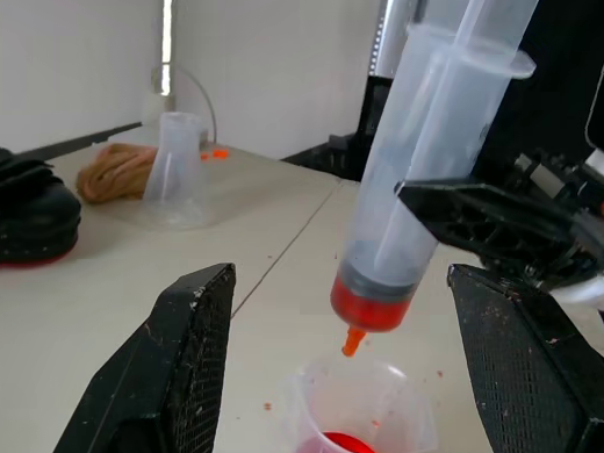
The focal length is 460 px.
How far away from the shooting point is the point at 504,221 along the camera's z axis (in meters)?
0.170

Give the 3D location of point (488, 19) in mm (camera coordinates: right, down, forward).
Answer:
(62, -69, 153)

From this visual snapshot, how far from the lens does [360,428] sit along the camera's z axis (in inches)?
11.27

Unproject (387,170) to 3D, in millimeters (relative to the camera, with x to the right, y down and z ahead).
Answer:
(33, -22, 180)

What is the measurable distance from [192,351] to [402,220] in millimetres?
126

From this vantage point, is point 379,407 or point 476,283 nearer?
point 476,283

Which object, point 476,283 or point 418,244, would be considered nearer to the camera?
point 476,283

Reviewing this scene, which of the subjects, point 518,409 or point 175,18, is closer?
point 518,409

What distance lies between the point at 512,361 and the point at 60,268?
1.485 ft

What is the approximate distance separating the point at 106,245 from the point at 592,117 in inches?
17.71

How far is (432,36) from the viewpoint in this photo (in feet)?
0.524

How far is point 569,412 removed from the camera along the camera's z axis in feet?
0.197

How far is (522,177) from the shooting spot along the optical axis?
20.1 cm

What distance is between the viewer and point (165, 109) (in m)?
0.764

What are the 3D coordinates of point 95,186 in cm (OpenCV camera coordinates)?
(-24.8, -4.8, 54.9)

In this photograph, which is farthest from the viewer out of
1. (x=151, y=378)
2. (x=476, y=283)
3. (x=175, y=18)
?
(x=175, y=18)

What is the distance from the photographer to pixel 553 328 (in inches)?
2.80

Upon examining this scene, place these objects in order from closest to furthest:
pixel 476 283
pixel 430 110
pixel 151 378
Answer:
pixel 151 378
pixel 476 283
pixel 430 110

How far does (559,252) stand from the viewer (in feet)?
0.591

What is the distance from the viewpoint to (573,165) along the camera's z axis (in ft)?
0.651

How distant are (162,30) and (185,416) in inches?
45.48

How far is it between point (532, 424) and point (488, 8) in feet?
0.438
